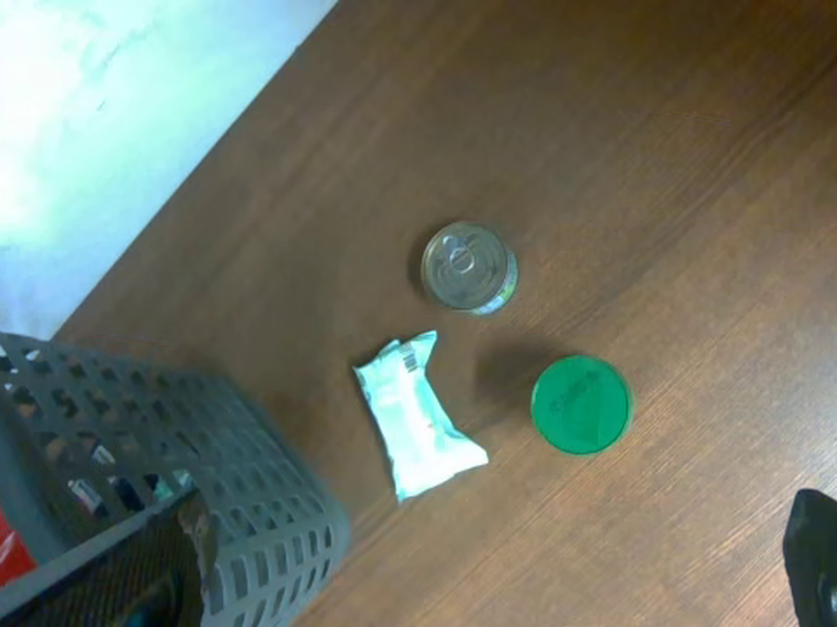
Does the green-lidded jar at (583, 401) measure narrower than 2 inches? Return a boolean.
false
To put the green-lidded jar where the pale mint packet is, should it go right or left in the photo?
left
